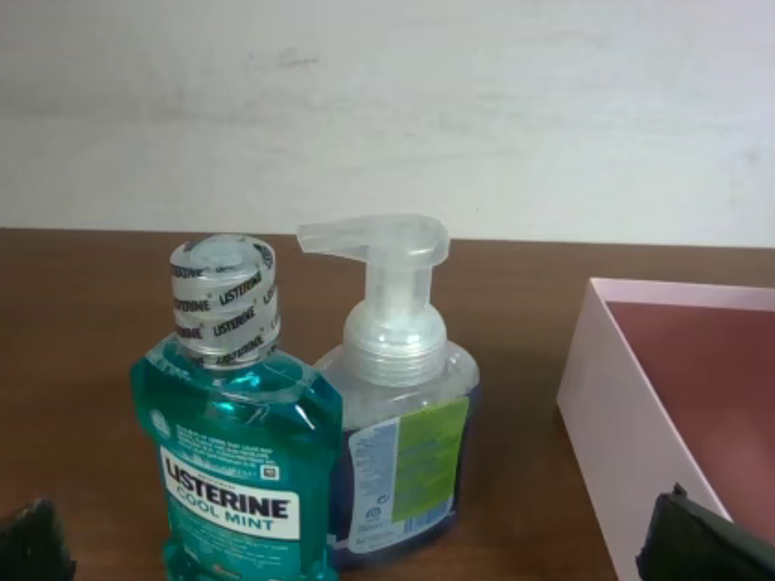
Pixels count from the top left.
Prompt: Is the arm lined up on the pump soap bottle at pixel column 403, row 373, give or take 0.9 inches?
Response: no

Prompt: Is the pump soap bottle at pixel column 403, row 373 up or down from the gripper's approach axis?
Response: down

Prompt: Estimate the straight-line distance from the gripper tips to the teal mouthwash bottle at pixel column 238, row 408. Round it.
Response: around 10 centimetres

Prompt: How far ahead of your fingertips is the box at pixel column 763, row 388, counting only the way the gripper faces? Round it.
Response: around 25 centimetres

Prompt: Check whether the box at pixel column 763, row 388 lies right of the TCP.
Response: yes

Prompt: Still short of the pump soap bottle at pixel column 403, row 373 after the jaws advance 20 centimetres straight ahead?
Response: no

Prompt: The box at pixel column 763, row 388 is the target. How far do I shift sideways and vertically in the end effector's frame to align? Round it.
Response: 26 centimetres to the right; 14 centimetres down

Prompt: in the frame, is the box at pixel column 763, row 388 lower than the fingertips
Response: no

